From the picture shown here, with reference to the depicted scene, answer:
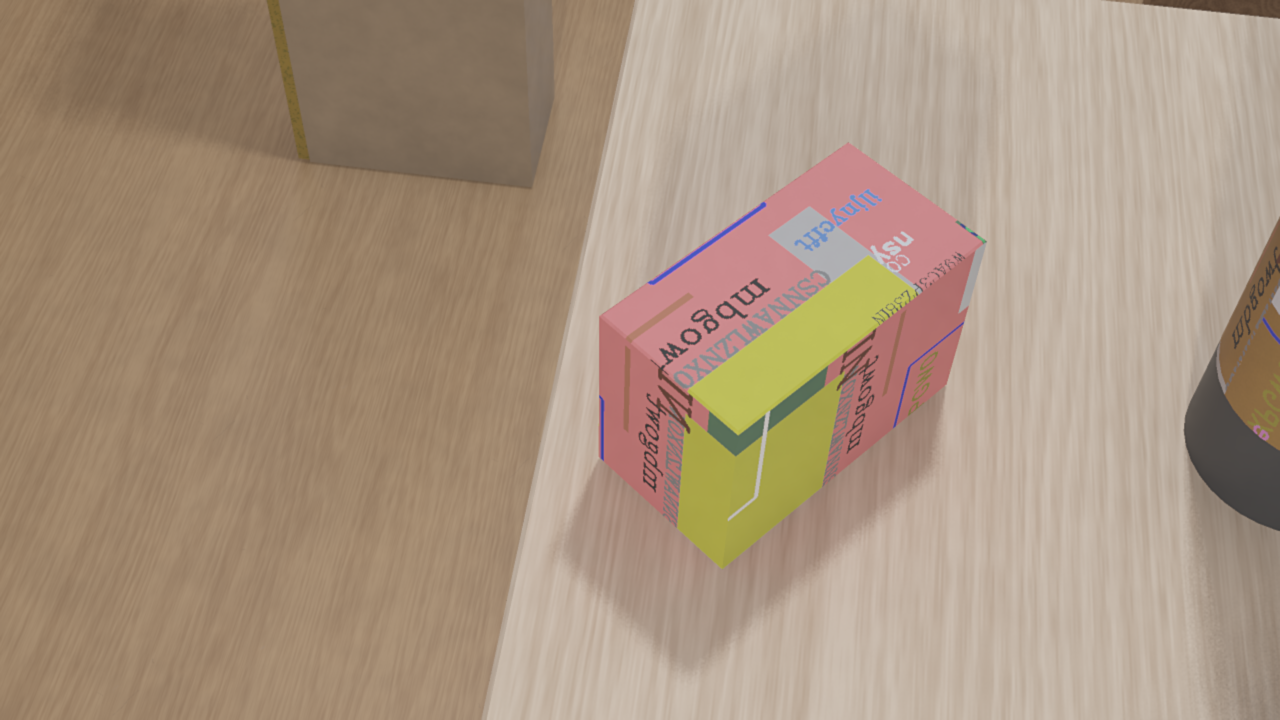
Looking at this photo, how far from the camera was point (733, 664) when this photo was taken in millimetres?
532

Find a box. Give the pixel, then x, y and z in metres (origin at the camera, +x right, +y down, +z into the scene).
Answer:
(782, 349), at (0.045, -0.003, 0.510)

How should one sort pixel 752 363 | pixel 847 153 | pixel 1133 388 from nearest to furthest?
pixel 752 363 → pixel 847 153 → pixel 1133 388

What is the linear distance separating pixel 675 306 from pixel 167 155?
1.54 m

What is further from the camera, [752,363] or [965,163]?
[965,163]

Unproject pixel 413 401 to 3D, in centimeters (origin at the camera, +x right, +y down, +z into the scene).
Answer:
(-23.9, 4.4, 171.4)

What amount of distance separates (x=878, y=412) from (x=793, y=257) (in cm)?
7.1

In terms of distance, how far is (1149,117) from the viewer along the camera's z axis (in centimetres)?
69.6

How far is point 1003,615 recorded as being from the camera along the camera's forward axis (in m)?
0.55

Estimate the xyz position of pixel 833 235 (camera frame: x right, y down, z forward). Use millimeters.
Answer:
(64, -41, 541)

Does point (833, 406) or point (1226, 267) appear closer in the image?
point (833, 406)

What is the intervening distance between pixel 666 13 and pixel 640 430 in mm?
260

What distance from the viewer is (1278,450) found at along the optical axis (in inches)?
21.31

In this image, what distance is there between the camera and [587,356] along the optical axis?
61.0cm

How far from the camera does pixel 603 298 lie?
62.7 centimetres

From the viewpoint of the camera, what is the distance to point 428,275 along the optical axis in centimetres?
182.2

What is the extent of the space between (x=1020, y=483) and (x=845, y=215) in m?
0.12

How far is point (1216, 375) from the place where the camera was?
0.56m
